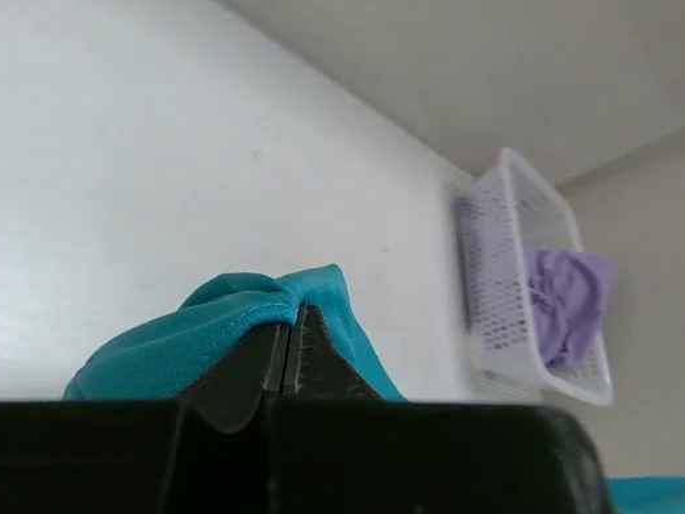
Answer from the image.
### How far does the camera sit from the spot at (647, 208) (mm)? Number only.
865

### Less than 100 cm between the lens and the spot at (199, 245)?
Yes.

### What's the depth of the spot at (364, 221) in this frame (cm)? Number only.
62.2

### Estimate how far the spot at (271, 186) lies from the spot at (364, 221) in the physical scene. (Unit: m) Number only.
0.146

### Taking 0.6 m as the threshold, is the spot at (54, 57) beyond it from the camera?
No.

